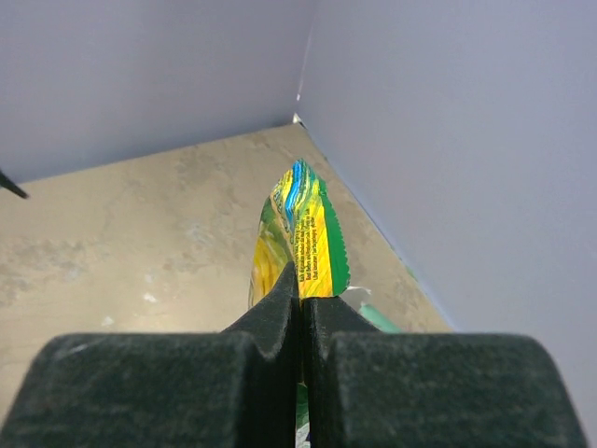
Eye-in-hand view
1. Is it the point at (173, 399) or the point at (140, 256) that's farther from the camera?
The point at (140, 256) is more distant.
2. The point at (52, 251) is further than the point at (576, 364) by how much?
Estimated 12.4 cm.
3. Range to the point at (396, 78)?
The depth is 62.9 cm.
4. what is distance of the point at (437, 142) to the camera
It's 59.7 cm away.
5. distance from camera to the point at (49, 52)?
Looks like 58.3 cm.
